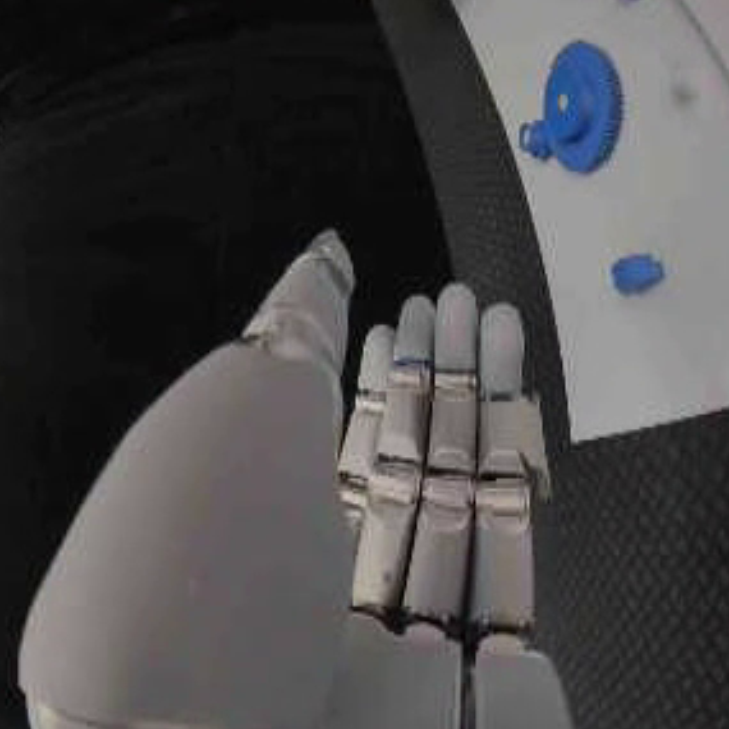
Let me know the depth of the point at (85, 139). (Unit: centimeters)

96.0 centimeters.

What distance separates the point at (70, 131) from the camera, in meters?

0.983 meters.

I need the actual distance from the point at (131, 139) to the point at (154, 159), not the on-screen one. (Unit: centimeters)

18.1 centimeters.

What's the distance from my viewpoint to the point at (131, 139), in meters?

0.942 meters.

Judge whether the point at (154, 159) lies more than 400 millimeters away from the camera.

Yes.

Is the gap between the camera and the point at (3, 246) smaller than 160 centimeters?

Yes.

